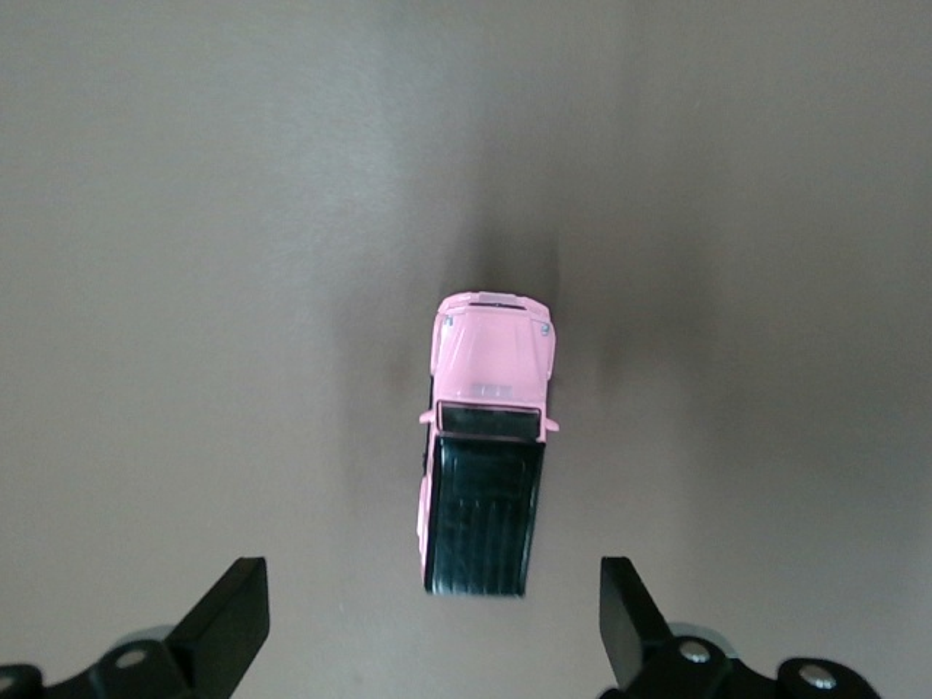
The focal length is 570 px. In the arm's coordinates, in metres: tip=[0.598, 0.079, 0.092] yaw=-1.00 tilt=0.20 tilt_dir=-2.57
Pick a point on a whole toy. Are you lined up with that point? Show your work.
Whole toy: at (485, 444)
Spot straight below the gripper: (443, 474)
Offset right in the image ≈ 0.017 m
Offset up in the image ≈ 0.012 m
Image right, in the arm's axes = (cos(yaw), sin(yaw)) = (cos(-1.00), sin(-1.00)) = (0.540, -0.841)
Image up, in the arm's axes = (-sin(yaw), cos(yaw)) = (0.841, 0.540)
Move = offset right × image right + offset up × image up = 0.017 × (0.540, -0.841) + 0.012 × (0.841, 0.540) = (0.019, -0.008) m
Goal = tip + move = (0.598, 0.079) + (0.019, -0.008) = (0.617, 0.071) m
Length of the move = √(0.019² + (-0.008)²) = 0.021 m
Lined up (within 0.02 m)? 0.021 ≥ 0.02, so no
